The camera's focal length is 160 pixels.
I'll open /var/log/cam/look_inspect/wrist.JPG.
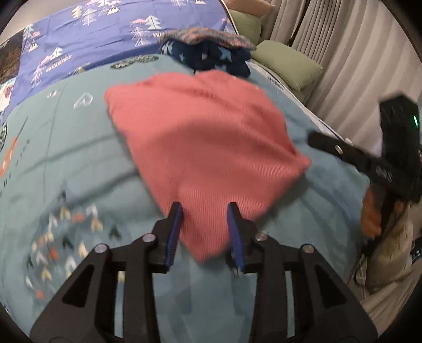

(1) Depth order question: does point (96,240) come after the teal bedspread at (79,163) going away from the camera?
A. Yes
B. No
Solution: B.
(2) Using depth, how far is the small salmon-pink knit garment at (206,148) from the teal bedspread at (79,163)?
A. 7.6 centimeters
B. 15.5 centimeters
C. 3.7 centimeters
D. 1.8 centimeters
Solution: B.
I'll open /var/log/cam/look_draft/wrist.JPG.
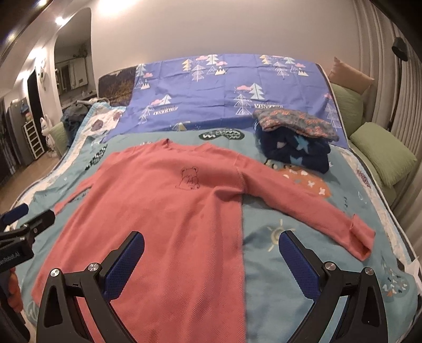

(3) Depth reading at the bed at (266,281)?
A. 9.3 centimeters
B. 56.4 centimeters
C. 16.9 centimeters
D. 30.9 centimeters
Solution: C.
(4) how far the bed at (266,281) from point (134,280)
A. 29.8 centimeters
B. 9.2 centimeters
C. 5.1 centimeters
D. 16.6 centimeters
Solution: D.
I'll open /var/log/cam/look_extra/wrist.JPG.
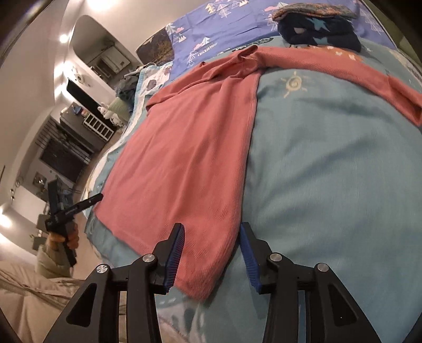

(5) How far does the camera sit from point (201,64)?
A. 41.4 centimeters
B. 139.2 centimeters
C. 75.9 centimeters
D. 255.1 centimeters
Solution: A.
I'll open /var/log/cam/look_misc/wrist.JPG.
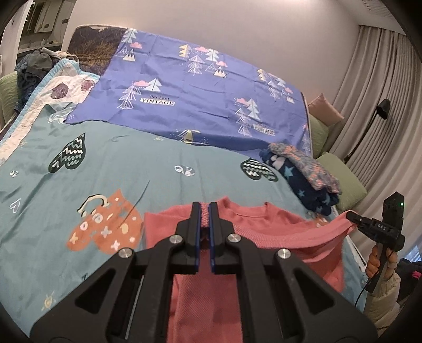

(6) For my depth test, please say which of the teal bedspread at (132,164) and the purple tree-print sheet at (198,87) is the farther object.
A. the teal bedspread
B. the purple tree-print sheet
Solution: B.
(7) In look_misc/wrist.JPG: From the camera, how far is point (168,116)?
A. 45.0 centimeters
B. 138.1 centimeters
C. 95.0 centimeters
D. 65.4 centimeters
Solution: D.
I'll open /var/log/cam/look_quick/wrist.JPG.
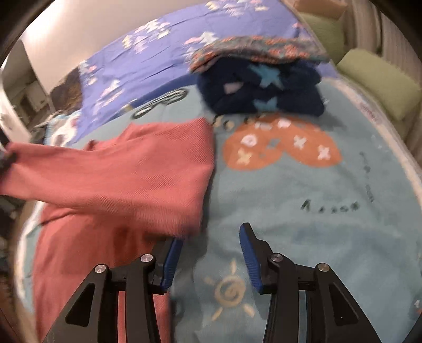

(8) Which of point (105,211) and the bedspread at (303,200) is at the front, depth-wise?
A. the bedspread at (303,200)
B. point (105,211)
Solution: B.
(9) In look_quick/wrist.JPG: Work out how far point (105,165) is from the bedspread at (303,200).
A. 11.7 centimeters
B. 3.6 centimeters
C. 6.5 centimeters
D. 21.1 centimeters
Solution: D.
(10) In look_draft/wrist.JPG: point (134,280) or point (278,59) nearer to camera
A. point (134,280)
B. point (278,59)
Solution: A.
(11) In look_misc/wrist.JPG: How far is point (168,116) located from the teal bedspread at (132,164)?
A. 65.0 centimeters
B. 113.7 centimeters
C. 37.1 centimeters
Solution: C.
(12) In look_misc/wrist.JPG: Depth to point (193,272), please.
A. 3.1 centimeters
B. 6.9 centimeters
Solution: B.
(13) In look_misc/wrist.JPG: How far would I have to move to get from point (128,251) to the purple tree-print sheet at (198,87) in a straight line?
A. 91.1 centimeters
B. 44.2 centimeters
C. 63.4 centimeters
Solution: A.
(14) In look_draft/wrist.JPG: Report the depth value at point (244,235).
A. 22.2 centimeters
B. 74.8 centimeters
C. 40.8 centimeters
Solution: A.
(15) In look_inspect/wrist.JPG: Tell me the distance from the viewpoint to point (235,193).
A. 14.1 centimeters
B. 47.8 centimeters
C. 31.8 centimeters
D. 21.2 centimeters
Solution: A.
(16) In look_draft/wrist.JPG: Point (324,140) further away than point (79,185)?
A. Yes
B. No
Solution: B.
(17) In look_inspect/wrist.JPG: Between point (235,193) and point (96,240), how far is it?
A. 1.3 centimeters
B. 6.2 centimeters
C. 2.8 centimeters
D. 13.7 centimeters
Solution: D.
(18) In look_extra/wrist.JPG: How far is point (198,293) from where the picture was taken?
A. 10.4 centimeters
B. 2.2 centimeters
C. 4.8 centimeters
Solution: A.
